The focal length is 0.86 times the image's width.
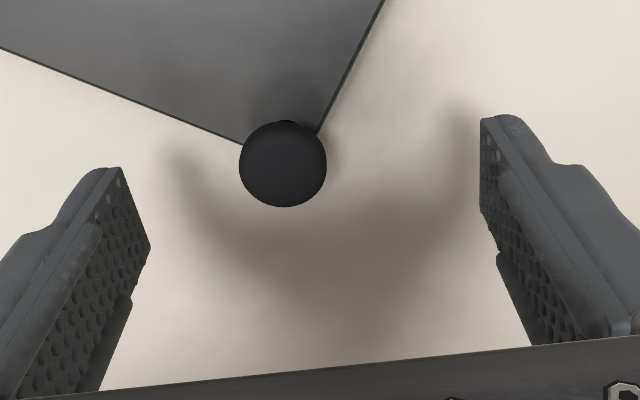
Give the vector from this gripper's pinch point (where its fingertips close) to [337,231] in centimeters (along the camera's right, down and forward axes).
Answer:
(1.2, 1.7, 8.1)

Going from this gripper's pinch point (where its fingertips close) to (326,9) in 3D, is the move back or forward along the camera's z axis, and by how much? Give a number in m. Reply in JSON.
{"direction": "forward", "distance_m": 0.019}

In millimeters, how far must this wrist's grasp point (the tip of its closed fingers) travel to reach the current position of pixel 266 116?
47

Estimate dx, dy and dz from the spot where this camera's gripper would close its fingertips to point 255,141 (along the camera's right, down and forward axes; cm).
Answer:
(-1.5, -1.4, 1.6)

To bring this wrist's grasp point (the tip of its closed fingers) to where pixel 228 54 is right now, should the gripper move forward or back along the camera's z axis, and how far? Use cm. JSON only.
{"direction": "forward", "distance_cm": 2.6}

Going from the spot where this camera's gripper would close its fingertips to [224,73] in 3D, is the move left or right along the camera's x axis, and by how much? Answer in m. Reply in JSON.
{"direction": "left", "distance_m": 0.027}

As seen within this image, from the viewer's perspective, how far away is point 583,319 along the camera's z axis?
0.272 feet

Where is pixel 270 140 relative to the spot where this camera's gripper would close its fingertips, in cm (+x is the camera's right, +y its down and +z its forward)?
(-1.1, -1.4, 1.4)

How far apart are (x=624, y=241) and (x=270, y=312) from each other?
18.7 cm

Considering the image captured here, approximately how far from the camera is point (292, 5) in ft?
0.563

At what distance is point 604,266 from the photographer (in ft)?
0.290

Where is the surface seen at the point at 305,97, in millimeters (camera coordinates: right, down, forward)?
(-5, -35, 188)

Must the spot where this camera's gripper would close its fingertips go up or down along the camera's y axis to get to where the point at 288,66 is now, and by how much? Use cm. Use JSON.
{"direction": "up", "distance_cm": 4.0}

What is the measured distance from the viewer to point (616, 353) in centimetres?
6.3

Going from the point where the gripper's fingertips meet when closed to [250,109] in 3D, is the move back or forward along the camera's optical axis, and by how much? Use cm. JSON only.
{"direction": "forward", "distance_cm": 3.6}

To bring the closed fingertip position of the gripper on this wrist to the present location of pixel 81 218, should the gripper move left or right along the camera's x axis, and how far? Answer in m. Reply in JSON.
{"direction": "left", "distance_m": 0.050}

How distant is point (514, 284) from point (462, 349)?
0.532 feet

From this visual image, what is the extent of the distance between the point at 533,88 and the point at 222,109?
0.366 ft

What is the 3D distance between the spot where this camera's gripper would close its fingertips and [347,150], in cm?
6.4

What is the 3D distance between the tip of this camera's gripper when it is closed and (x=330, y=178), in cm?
6.8
